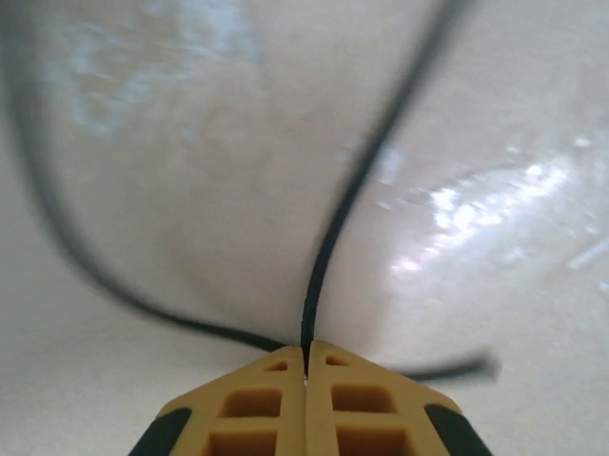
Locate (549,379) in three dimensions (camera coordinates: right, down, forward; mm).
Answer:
(70, 43, 103)

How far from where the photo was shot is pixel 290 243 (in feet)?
0.288

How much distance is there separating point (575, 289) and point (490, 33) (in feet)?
0.219

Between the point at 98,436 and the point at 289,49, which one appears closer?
the point at 289,49

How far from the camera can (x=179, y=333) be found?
0.095m

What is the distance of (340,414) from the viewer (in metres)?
0.060

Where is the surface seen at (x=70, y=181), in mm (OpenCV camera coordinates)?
(-51, -10, 82)

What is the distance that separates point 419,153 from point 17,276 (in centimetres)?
9.9

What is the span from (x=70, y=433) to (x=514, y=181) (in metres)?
0.135

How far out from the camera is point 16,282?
0.089 metres

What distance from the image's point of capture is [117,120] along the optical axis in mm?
78

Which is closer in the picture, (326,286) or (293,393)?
(293,393)

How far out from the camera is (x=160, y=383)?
0.327 feet

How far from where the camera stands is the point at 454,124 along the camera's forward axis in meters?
0.080

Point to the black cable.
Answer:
(328, 247)

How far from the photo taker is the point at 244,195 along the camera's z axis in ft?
0.275
